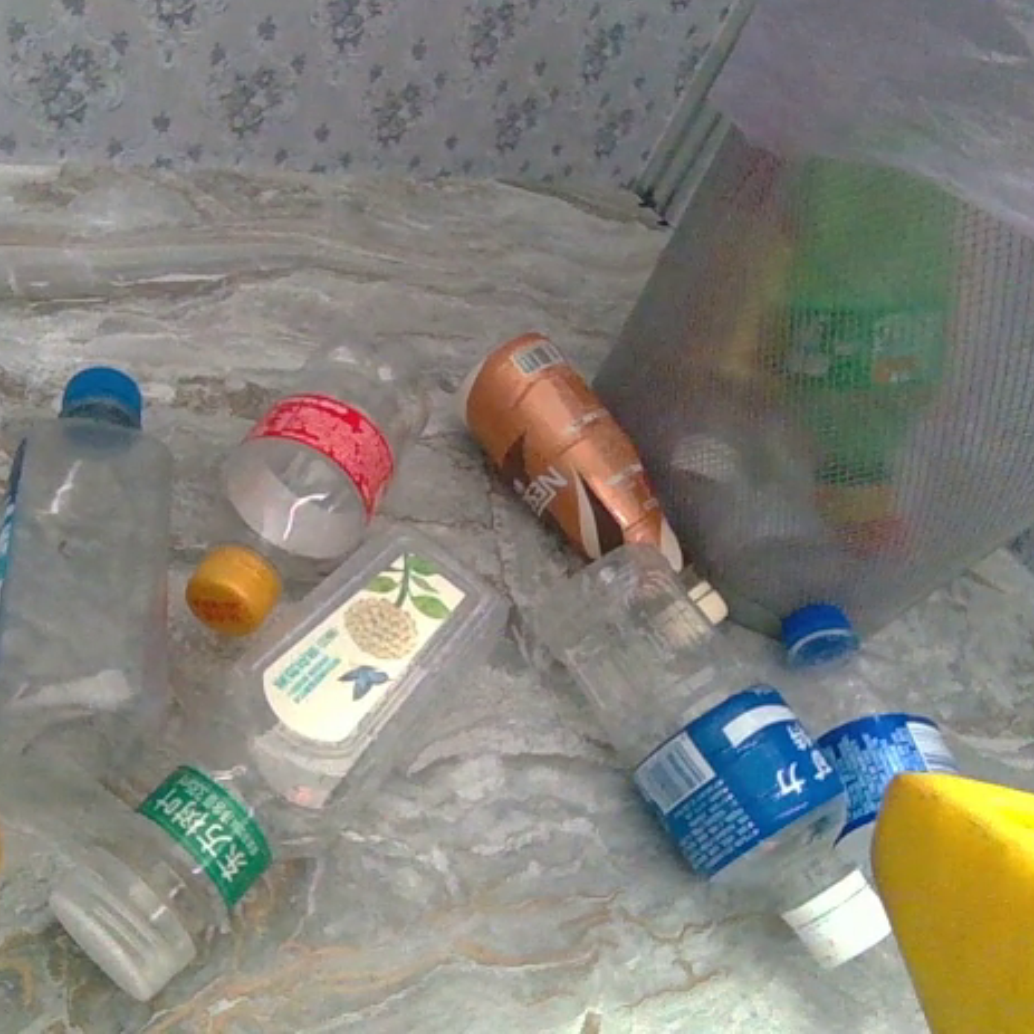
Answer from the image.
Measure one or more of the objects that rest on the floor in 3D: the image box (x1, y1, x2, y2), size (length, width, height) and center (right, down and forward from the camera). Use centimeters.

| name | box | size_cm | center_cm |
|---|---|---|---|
| clear plastic bottle | [51, 529, 509, 1001] | [15.4, 6.1, 6.6] | [-7.4, 7.2, 27.1] |

